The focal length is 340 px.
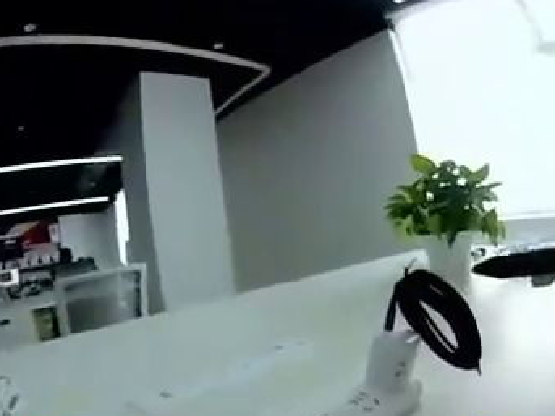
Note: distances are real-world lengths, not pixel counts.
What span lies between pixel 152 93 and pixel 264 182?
1447 millimetres

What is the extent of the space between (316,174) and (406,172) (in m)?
0.88

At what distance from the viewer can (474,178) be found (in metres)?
0.87

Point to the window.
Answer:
[541, 94]

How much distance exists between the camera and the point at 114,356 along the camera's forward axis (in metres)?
0.52

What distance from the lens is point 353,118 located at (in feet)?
8.99

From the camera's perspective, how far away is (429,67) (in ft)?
7.51

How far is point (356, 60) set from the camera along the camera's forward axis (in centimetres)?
266.8

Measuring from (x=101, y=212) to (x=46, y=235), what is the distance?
3.118 ft

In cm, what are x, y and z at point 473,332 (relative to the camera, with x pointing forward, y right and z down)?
(19.9, 13.8, 8.0)

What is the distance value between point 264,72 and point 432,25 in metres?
1.72

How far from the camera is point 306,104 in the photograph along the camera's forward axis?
121.68 inches

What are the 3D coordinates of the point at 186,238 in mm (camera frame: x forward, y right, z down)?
(2842, -771, 250)

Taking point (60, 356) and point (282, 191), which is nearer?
point (60, 356)

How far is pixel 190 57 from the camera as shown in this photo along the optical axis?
286.1 cm

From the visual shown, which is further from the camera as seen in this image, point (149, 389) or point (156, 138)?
point (156, 138)

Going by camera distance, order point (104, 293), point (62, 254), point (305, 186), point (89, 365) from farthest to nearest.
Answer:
point (62, 254) → point (305, 186) → point (104, 293) → point (89, 365)

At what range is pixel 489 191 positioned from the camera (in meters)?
0.88
